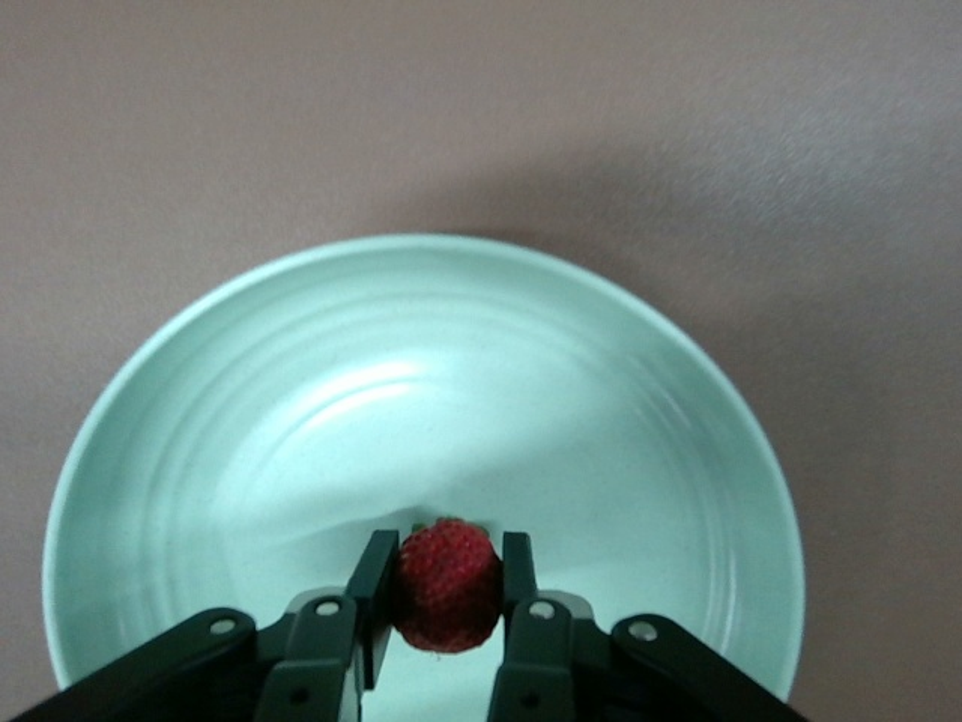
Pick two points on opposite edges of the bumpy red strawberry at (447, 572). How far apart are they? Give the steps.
True size: about 3.1 cm
Edge pixels: (447, 519), (447, 652)
Apparent size = 652 - 519 = 133 px
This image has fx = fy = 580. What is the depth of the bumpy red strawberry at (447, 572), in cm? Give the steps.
Distance = focal length * true size / apparent size = 580 * 3.1 / 133 = 13.5 cm
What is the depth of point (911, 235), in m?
0.164
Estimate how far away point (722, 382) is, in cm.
14.3
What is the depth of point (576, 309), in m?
0.148
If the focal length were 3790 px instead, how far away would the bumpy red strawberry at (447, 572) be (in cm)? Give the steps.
Distance = focal length * true size / apparent size = 3790 * 3.1 / 133 = 88.3 cm
